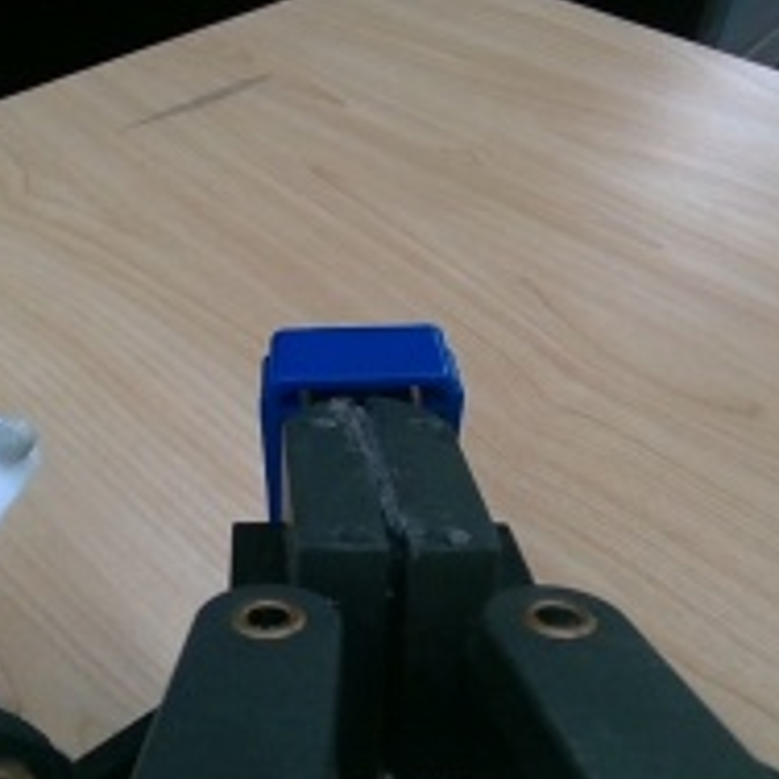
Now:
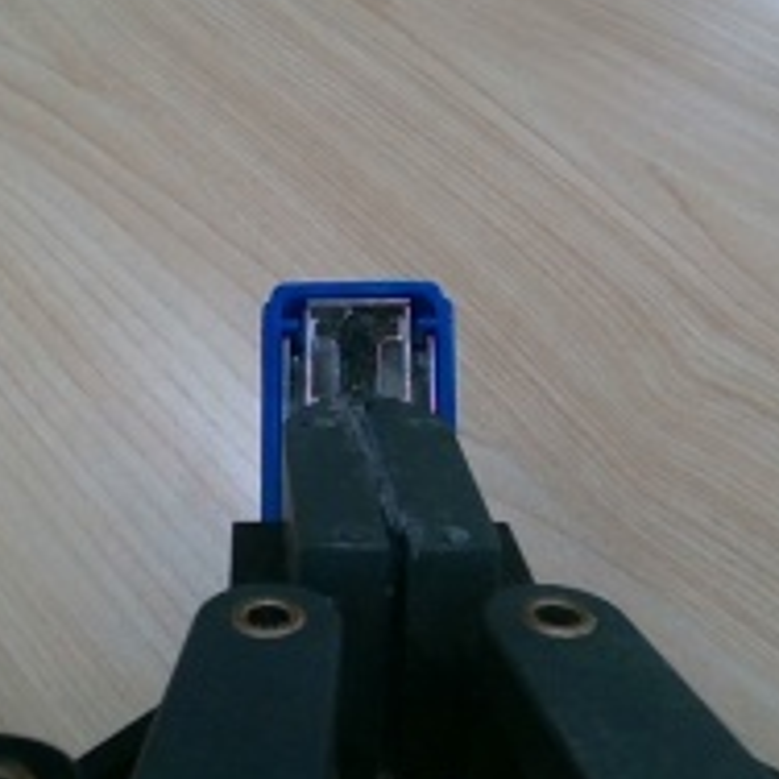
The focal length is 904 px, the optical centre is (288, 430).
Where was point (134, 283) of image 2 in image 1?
[171, 355]
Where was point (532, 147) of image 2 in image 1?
[442, 267]
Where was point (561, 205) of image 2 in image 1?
[463, 303]
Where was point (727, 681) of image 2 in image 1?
[573, 574]
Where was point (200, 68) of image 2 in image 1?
[210, 220]
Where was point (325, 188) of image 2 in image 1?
[301, 295]
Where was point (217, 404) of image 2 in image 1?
[233, 426]
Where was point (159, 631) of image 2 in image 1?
[202, 558]
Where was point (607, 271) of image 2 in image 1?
[494, 342]
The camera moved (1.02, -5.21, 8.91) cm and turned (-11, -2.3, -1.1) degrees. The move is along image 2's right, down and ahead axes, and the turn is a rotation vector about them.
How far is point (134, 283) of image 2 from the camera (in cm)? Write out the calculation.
In image 1: (171, 355)
Lens distortion: small
With the camera's turn undone = (171, 355) rotated by (11, 2.3, 1.1) degrees = (208, 174)
Disparity in y = 174 − 283 = -109 px
Pixels from centre = 174 − 430 = -256 px
Depth = (focal length × move down − pixels from centre × move ahead) ÷ disparity = (904 × (-5.21) − (-256) × 8.91) ÷ (-109) = (-4709.84 − (-2280.96)) ÷ (-109) = -2428.88 ÷ (-109) = 22.3 cm
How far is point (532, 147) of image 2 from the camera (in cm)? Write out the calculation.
In image 1: (442, 267)
Lens distortion: small
With the camera's turn undone = (442, 267) rotated by (11, 2.3, 1.1) degrees = (494, 80)
Disparity in y = 80 − 147 = -67 px
Pixels from centre = 80 − 430 = -350 px
Depth = (focal length × move down − pixels from centre × move ahead) ÷ disparity = (904 × (-5.21) − (-350) × 8.91) ÷ (-67) = (-4709.84 − (-3118.5)) ÷ (-67) = -1591.34 ÷ (-67) = 23.8 cm
